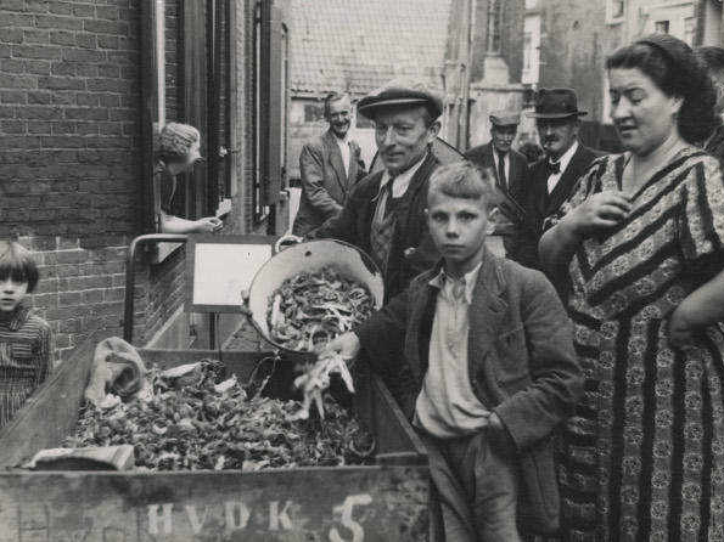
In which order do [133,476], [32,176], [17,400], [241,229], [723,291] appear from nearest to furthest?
[133,476] → [723,291] → [17,400] → [32,176] → [241,229]

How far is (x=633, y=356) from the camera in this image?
139 inches

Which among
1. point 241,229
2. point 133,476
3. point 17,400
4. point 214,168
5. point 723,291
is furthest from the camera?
point 241,229

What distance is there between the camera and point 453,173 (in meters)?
3.55

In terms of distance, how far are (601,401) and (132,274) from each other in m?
2.58

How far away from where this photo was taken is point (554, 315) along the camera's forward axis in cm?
348

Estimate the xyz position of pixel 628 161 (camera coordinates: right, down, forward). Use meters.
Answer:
(0.99, -0.41, 3.80)

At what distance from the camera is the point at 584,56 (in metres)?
41.3

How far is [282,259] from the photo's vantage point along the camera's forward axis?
4.40 metres

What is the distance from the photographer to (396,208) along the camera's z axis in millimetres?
4478

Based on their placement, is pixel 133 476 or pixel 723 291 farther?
pixel 723 291

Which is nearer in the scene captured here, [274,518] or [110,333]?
[274,518]

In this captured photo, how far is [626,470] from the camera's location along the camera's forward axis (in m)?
3.55

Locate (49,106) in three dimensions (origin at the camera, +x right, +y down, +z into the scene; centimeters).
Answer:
(-188, -99, 611)

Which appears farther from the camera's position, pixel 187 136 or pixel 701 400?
pixel 187 136

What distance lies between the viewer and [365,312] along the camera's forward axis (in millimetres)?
4281

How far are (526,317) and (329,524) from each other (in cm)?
108

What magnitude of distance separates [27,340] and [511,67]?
4180cm

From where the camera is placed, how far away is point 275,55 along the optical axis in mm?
14695

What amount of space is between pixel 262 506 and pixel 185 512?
21 centimetres

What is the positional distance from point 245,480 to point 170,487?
20 cm

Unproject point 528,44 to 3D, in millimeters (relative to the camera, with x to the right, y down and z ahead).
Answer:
(9210, -12540, 56406)

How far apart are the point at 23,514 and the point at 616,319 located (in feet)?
6.72
